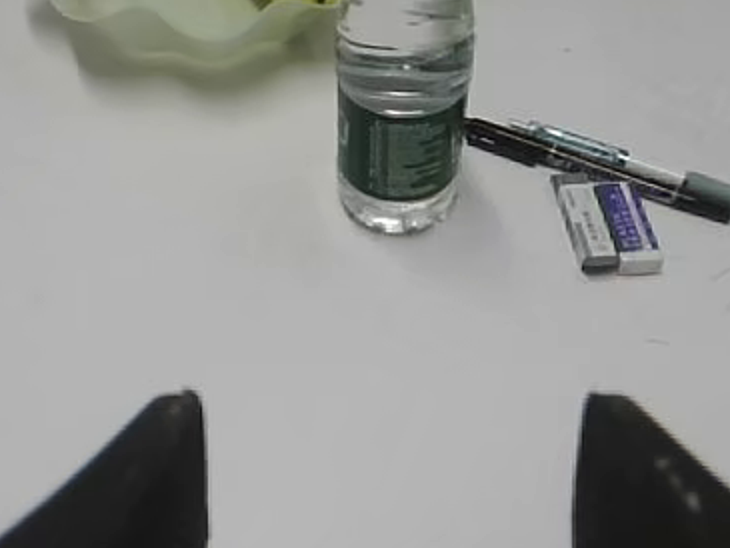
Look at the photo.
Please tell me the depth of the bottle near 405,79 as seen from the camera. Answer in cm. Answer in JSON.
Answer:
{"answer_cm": 39.1}
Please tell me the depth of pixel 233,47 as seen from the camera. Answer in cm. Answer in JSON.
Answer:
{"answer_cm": 51.5}
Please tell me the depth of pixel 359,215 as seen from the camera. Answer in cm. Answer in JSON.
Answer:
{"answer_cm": 46.5}
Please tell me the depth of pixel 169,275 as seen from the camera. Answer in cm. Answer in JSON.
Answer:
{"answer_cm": 45.0}
